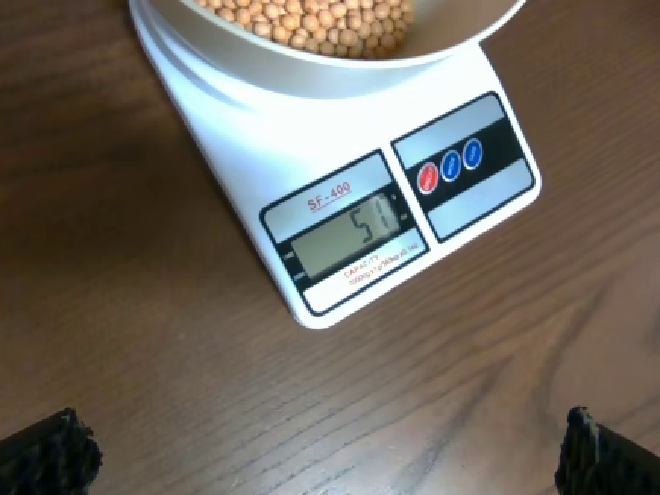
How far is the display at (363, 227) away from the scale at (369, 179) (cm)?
2.2 centimetres
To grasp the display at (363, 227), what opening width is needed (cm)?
2.0 centimetres
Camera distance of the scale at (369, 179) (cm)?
23.2 centimetres.
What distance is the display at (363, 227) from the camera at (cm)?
Roughly 23.1 centimetres from the viewpoint.
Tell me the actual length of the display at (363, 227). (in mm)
Around 51 millimetres, longest side.
